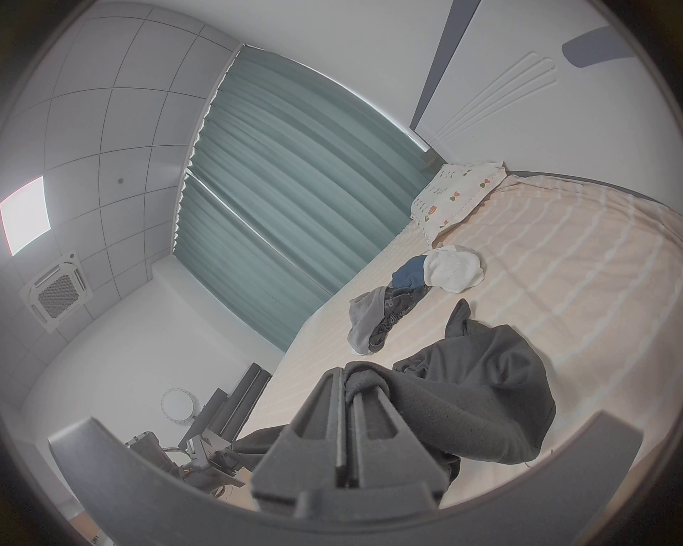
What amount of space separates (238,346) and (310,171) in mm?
2686

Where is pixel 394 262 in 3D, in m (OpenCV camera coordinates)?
(0.296, -0.059, 0.999)

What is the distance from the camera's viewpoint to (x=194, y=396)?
6.195 feet

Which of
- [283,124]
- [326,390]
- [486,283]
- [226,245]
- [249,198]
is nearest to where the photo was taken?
[326,390]

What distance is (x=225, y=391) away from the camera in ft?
7.263

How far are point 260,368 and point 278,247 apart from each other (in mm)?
1990

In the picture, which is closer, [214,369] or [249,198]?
[249,198]

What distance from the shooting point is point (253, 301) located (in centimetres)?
255.9

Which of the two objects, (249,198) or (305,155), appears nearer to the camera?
(305,155)

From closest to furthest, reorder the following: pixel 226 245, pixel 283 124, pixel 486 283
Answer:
1. pixel 486 283
2. pixel 283 124
3. pixel 226 245

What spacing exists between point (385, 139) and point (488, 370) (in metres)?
1.676

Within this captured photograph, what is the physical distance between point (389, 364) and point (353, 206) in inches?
57.11

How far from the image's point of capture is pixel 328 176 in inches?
60.99

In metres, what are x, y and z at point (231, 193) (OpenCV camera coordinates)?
(-1.266, -0.920, 1.827)

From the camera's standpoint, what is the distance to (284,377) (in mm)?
1154

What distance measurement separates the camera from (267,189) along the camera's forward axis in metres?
1.722

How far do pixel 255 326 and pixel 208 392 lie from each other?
4.203ft

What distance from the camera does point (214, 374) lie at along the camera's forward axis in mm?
2260

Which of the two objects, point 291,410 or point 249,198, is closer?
point 291,410

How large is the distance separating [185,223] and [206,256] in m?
0.625

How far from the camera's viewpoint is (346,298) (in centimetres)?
133.0

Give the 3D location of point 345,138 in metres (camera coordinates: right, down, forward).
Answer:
(0.036, -1.154, 1.364)

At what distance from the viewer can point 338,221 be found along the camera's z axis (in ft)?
5.676
